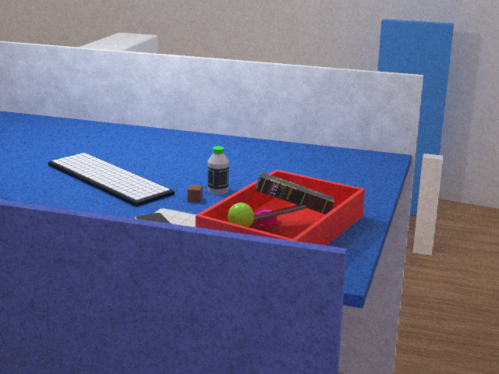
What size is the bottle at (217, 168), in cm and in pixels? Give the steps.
True span ≈ 13.2 cm
Opposite edges: (217, 146), (217, 194)
Span in pixels = 194 − 146 = 48 px
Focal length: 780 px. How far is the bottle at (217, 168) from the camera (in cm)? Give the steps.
Distance = focal length × true span / span in pixels = 780 × 13.2 / 48 = 214.5 cm
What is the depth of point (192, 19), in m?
4.729
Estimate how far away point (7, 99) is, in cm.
285.6
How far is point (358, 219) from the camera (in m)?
1.985
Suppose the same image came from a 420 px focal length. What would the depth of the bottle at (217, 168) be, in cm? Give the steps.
Distance = focal length × true span / span in pixels = 420 × 13.2 / 48 = 115.5 cm
